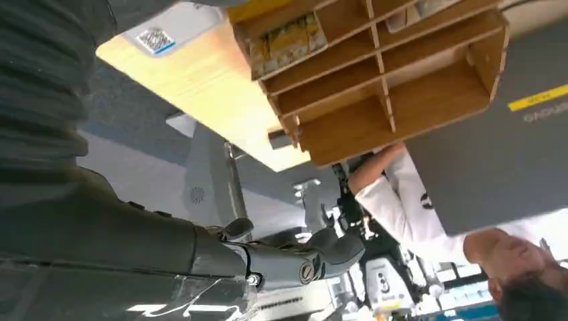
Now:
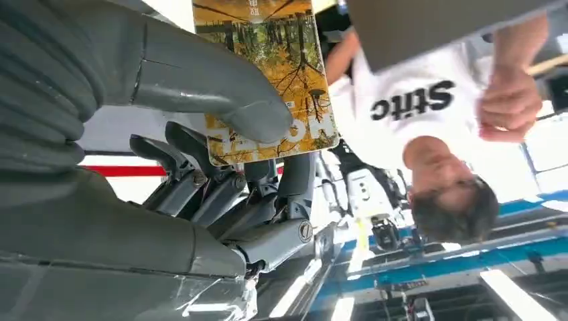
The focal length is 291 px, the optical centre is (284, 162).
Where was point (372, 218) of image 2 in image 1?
[392, 313]
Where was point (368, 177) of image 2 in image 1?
[387, 267]
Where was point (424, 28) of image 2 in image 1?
[491, 201]
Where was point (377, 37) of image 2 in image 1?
[448, 202]
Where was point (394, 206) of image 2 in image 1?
[415, 301]
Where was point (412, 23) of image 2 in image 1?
[479, 195]
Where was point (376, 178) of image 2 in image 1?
[396, 269]
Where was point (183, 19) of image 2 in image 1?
[255, 149]
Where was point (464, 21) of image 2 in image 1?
[528, 200]
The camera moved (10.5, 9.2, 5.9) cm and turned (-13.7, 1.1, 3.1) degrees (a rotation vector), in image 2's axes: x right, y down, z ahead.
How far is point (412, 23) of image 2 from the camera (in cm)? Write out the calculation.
Match in image 1: (479, 195)
Lens distortion: small
Without the rotation = (479, 195) rotated by (13.7, -1.1, -3.1) degrees = (472, 115)
Shift in y = 115 − 23 = 92 px
Pixels from centre = 115 − 162 = -47 px
Depth = (focal length × move down − pixels from centre × move ahead) ÷ shift = (291 × 9.2 − (-47) × 5.9) ÷ 92 = (2677.2 − (-277.3)) ÷ 92 = 2954.5 ÷ 92 = 32.1 cm
